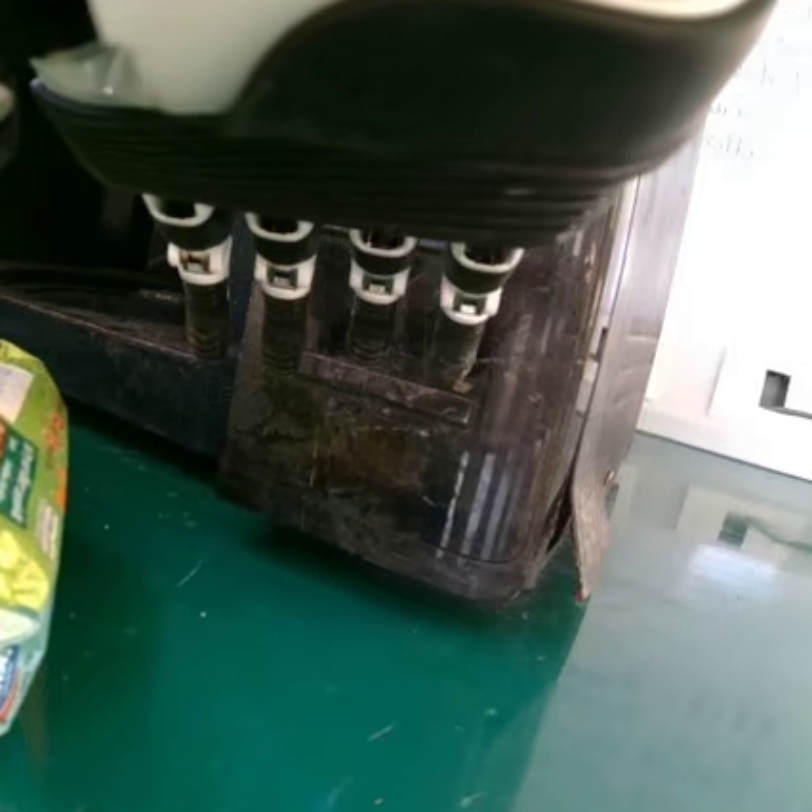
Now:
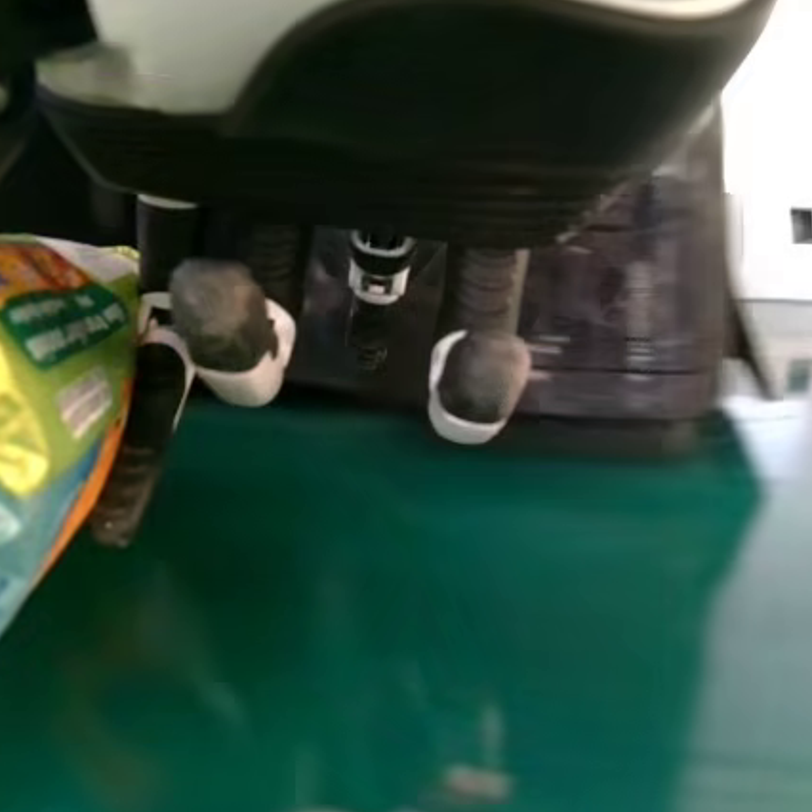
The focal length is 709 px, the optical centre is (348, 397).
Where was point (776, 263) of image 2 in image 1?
[740, 421]
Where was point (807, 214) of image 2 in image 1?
[784, 380]
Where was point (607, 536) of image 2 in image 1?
[329, 680]
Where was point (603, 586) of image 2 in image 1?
[287, 723]
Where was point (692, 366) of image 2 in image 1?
[479, 552]
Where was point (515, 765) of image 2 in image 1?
out of view
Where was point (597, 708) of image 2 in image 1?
out of view
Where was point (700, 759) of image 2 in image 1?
out of view
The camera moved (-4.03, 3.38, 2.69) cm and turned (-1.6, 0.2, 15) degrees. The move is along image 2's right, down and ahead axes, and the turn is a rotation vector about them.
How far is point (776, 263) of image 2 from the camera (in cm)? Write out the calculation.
Same point in image 1: (740, 421)
Lens distortion: too large to triangulate
Depth by eye ≈ 59.2 cm
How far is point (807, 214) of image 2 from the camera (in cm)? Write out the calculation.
Same point in image 1: (784, 380)
Lens distortion: too large to triangulate
Depth by eye ≈ 57.0 cm
